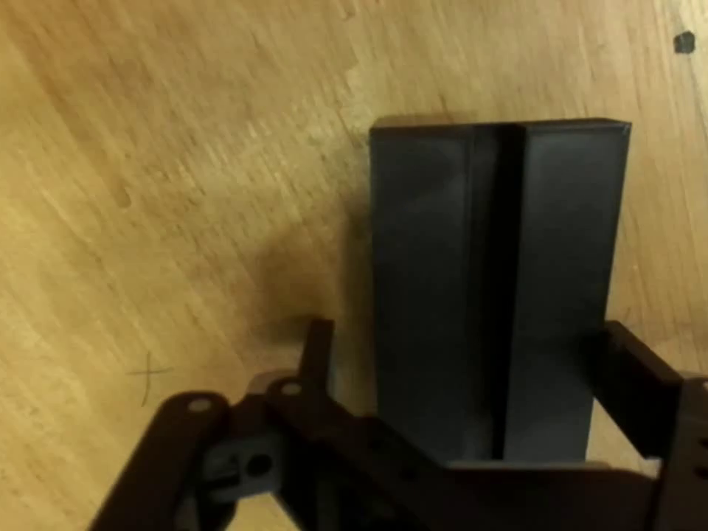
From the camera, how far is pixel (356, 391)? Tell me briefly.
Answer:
The z-distance from the camera to pixel (356, 391) is 0.172 m.
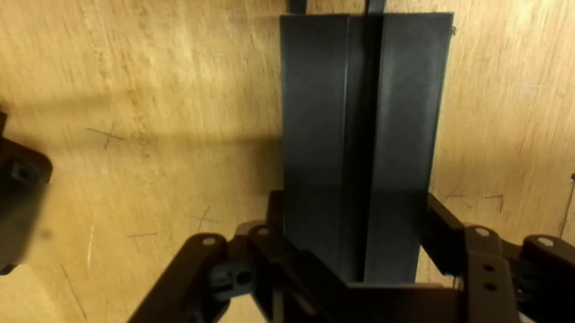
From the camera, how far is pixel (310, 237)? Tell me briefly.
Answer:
The z-distance from the camera to pixel (310, 237) is 0.154 m.
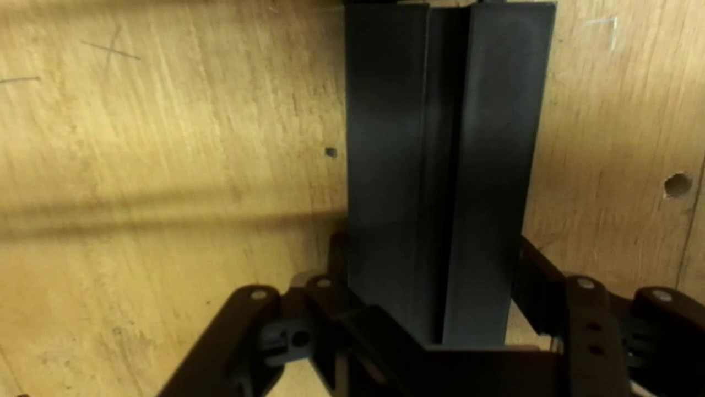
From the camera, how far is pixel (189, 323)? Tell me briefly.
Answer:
The z-distance from the camera to pixel (189, 323) is 0.184 m.
